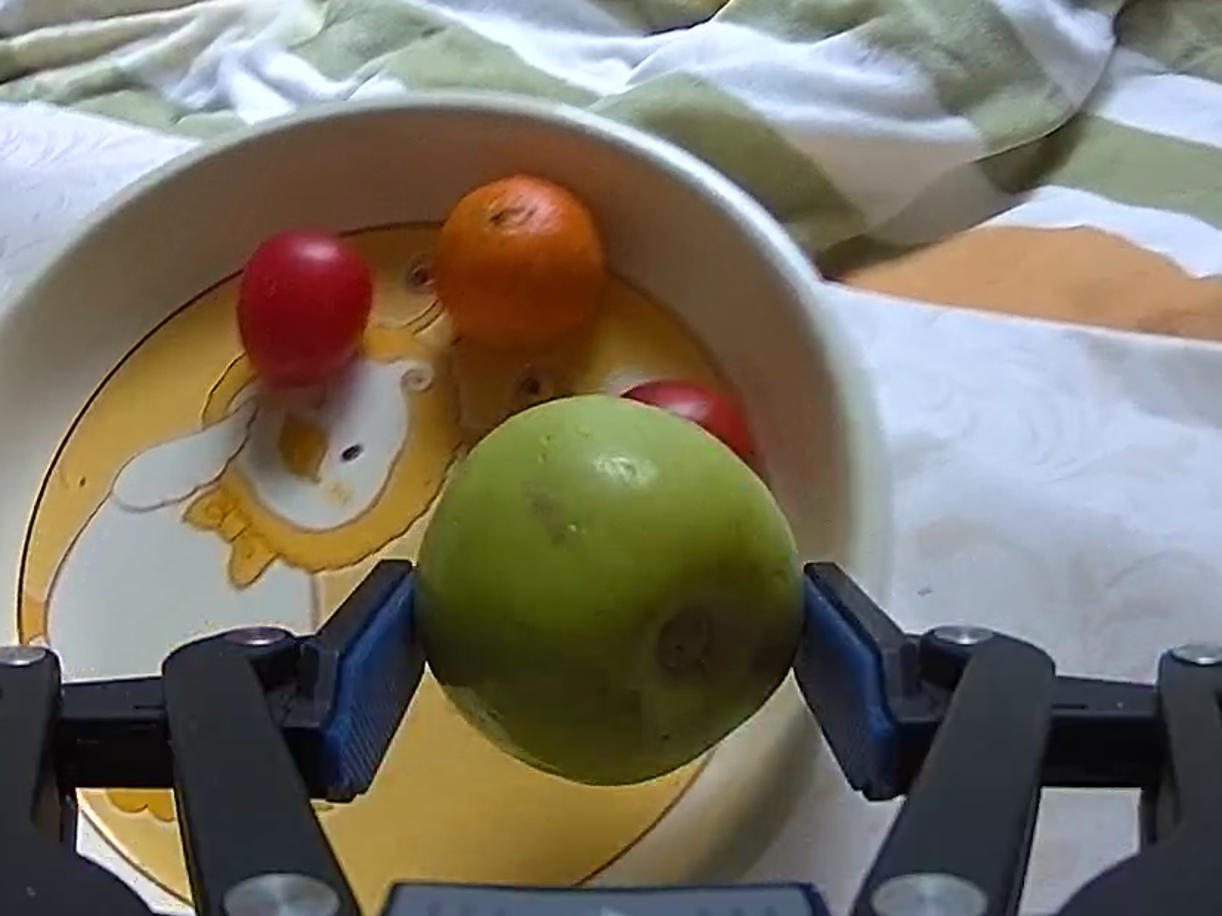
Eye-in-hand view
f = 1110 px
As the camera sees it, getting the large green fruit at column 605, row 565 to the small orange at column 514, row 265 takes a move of 0.7 inches to the left, 1.5 inches up and 3.9 inches forward.
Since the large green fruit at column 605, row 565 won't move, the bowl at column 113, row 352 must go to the right in the image to meet it.
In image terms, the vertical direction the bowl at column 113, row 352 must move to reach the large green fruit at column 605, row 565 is down.
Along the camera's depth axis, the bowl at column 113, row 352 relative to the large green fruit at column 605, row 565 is farther.
